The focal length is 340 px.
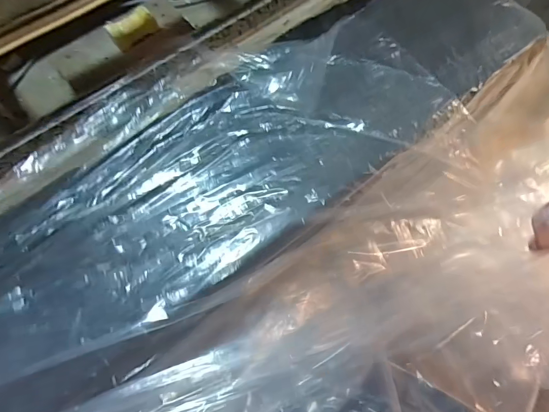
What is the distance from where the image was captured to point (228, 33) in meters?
0.41

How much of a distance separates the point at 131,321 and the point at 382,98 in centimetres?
33.8

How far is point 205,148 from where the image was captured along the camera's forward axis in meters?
0.37

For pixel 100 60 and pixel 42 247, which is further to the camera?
pixel 100 60

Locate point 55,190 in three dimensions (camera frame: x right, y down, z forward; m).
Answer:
(-0.217, -0.013, 0.362)

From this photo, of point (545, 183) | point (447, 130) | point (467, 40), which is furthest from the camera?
point (545, 183)

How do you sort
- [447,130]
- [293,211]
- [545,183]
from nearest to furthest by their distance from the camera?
[293,211], [447,130], [545,183]

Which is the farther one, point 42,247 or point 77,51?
point 77,51

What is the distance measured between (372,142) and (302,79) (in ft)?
0.35

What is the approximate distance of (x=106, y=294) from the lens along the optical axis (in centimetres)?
31.3

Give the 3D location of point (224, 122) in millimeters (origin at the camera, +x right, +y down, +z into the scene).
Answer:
(-51, -86, 377)

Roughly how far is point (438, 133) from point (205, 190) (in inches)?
10.11

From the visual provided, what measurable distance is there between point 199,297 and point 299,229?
0.11m

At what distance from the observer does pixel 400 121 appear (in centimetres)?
36.6

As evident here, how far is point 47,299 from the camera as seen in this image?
1.042ft

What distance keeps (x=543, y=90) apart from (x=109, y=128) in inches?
34.23

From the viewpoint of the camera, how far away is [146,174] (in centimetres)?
35.9

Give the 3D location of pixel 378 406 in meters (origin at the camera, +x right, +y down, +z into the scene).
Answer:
(0.112, 0.213, 0.331)

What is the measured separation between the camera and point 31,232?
33.9cm

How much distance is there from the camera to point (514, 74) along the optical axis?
414 mm

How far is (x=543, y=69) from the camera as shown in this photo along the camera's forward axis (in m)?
0.72

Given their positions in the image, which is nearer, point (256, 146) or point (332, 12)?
point (256, 146)

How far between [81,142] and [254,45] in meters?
0.22
